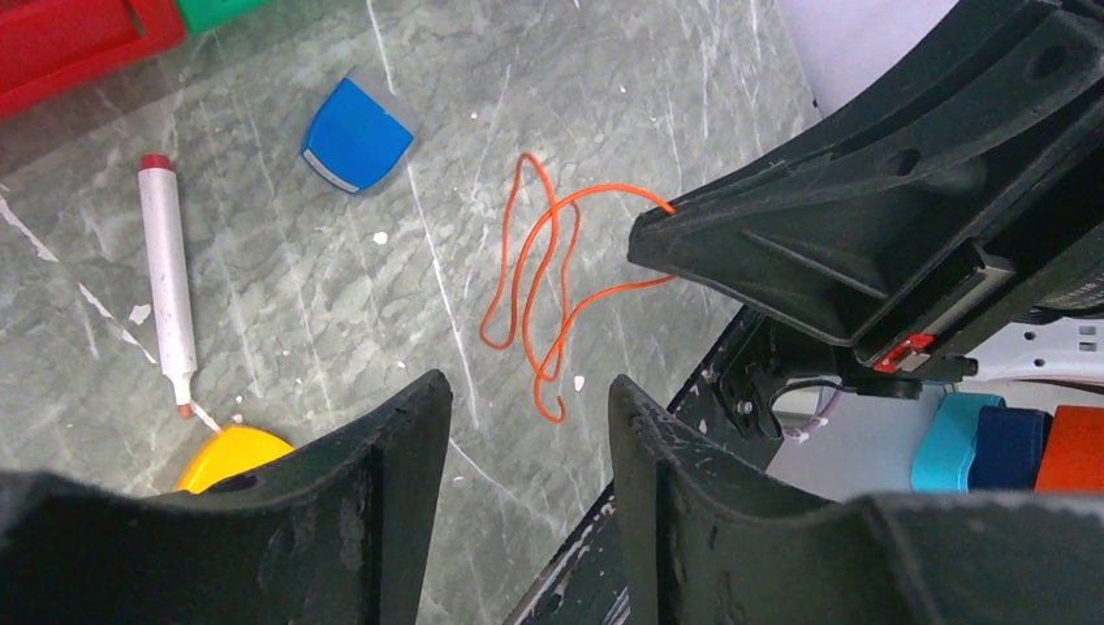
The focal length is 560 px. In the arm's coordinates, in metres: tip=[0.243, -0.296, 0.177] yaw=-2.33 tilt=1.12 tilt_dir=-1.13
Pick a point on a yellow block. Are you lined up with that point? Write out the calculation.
Yellow block: pixel (242, 448)
Spot straight below the gripper: (335, 376)
Gap right in the picture ≈ -0.043 m
Gap up in the picture ≈ -0.031 m
Picture right, in the arm's axes = (cos(yaw), sin(yaw)) = (cos(-2.33), sin(-2.33)) = (-0.688, -0.725)
Picture up, in the arm's axes = (-sin(yaw), cos(yaw)) = (0.725, -0.688)
Move = gap right · picture right + gap up · picture up = -0.043 · (-0.688, -0.725) + (-0.031) · (0.725, -0.688) = (0.007, 0.053) m
Target = tip + move = (0.243, -0.296) + (0.007, 0.053) = (0.250, -0.243) m
Length of the move = √(0.007² + 0.053²) = 0.053 m
Lined up (within 0.02 m)? 0.053 ≥ 0.02, so no
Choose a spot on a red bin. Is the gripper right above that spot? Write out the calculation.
Red bin: pixel (70, 39)
Spot straight below the gripper: (335, 376)
Gap right in the picture ≈ -0.110 m
Gap up in the picture ≈ 0.116 m
Picture right, in the arm's axes = (cos(yaw), sin(yaw)) = (cos(-2.33), sin(-2.33)) = (-0.688, -0.725)
Picture up, in the arm's axes = (-sin(yaw), cos(yaw)) = (0.725, -0.688)
Move = gap right · picture right + gap up · picture up = -0.110 · (-0.688, -0.725) + 0.116 · (0.725, -0.688) = (0.160, 0.000) m
Target = tip + move = (0.243, -0.296) + (0.160, 0.000) = (0.403, -0.296) m
Length of the move = √(0.160² + 0.000²) = 0.160 m
Lined up (within 0.02 m)? 0.160 ≥ 0.02, so no
